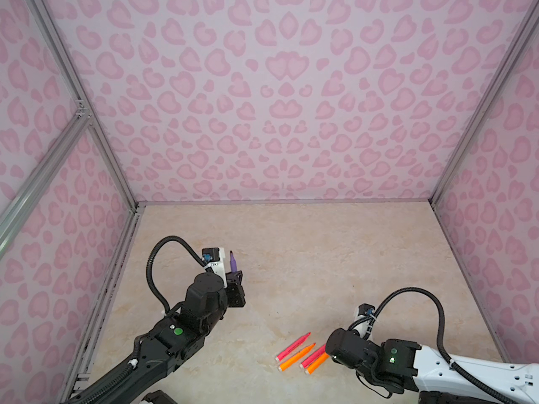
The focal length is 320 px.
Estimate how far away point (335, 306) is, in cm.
96.0
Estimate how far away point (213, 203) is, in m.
1.241
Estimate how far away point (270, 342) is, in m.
0.888
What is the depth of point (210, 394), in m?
0.807
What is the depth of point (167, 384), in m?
0.819
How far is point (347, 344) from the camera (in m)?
0.602
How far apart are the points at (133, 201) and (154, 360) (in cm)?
86.4
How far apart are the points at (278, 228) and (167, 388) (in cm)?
61.6
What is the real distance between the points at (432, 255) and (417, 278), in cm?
11.5
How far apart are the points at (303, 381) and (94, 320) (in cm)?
65.8
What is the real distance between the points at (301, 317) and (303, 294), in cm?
7.9
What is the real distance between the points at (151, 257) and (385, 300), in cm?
51.6
